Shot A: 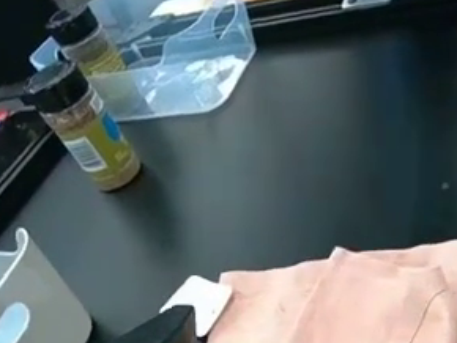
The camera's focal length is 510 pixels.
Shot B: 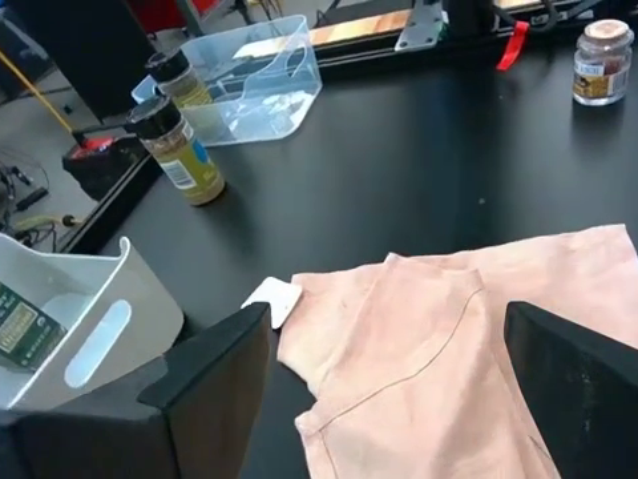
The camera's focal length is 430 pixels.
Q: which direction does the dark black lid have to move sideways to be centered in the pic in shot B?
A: right
